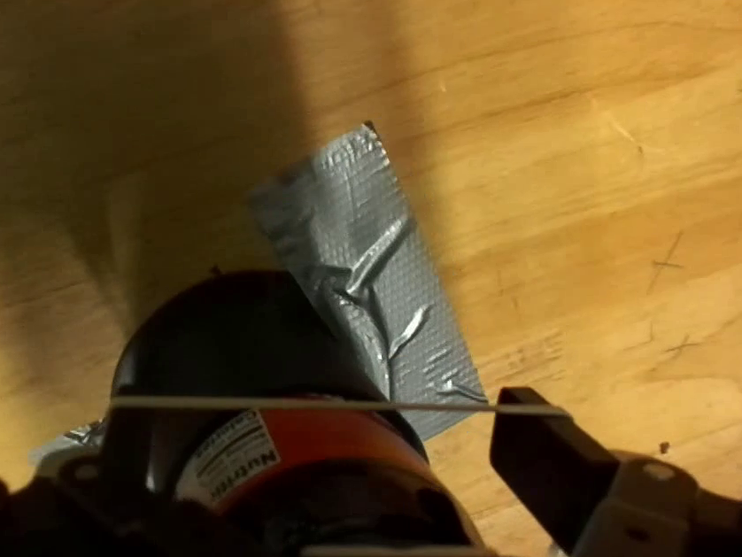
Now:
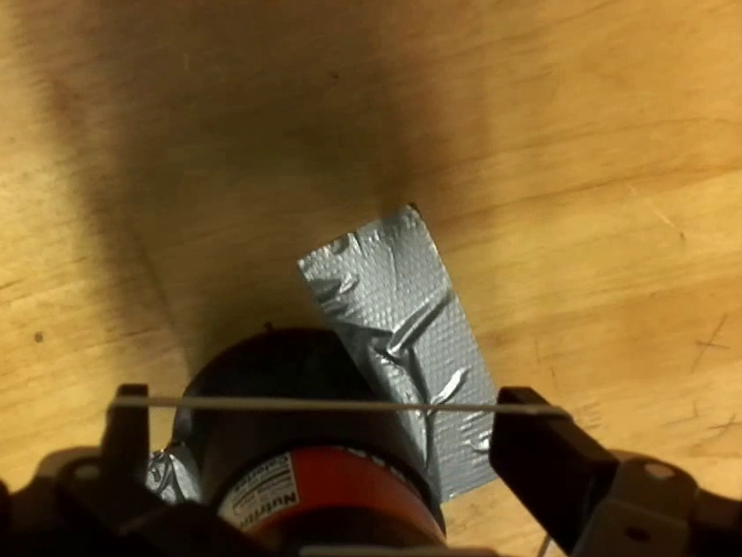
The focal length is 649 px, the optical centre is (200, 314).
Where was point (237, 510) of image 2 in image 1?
[203, 479]
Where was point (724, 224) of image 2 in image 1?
[680, 136]
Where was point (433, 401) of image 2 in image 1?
[395, 343]
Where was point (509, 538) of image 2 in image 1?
[474, 482]
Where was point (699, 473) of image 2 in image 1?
[653, 399]
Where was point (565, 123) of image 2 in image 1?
[526, 27]
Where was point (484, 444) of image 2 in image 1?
[447, 389]
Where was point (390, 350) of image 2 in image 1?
[349, 289]
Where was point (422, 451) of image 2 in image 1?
[386, 396]
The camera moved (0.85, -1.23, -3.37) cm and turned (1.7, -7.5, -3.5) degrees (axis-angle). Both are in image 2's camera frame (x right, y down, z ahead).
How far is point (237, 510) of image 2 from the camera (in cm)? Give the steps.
Same point in image 1: (203, 479)
Lens distortion: small
Corrected for the turn = (203, 479) rotated by (-1.7, 7.5, 3.5) degrees = (278, 504)
Shift in x = 278 - 237 = 41 px
Pixels from centre = 278 - 200 = 78 px
Depth = (focal length * move right - pixels from centre * move ahead) / shift = (649 * 0.85 - 78 * (-3.37)) / 41 = (551.65 - (-262.86)) / 41 = 814.51 / 41 = 19.9 cm
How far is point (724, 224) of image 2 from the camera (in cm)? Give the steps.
Same point in image 1: (680, 136)
Lens distortion: small
Corrected for the turn = (680, 136) rotated by (-1.7, 7.5, 3.5) degrees = (833, 172)
Shift in x = 833 - 724 = 109 px
Pixels from centre = 833 - 200 = 633 px
Depth = (focal length * move right - pixels from centre * move ahead) / shift = (649 * 0.85 - 633 * (-3.37)) / 109 = (551.65 - (-2133.21)) / 109 = 2684.86 / 109 = 24.6 cm
